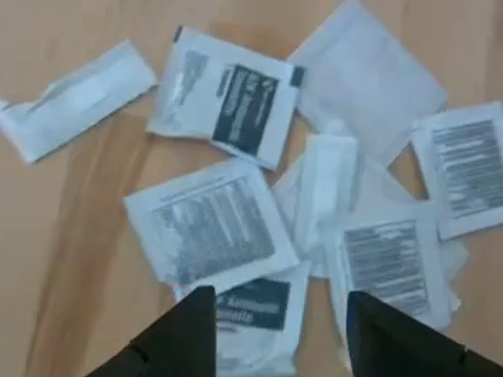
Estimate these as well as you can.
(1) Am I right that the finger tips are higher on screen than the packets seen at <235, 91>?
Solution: No.
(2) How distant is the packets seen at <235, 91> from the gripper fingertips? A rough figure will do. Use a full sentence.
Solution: Measured from the fingertips, the packets seen at <235, 91> is 11 centimeters away.
